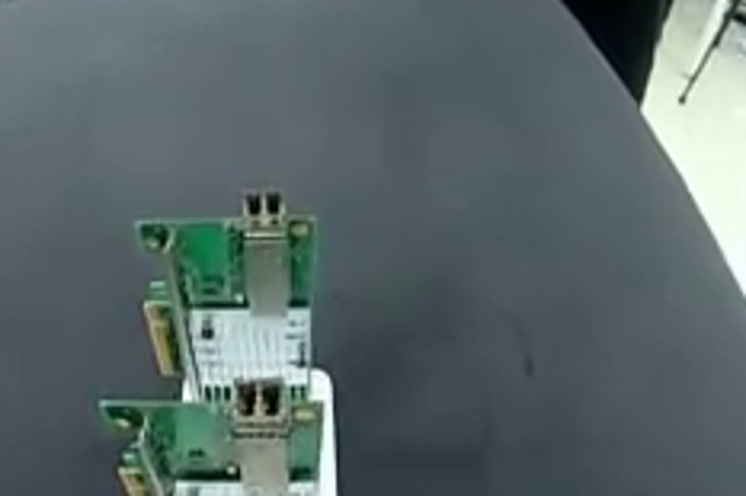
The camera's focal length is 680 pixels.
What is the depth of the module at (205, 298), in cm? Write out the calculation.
Physical span ≈ 6.8 cm
Edge pixels: (144, 303), (316, 289)
Span in the image = √((316 - 144)² + (303 - 289)²) = 173 px
Depth = focal length × physical span / span in the image = 680 × 6.8 / 173 = 26.7 cm
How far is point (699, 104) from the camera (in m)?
1.975
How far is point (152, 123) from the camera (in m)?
0.528
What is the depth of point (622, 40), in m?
0.891
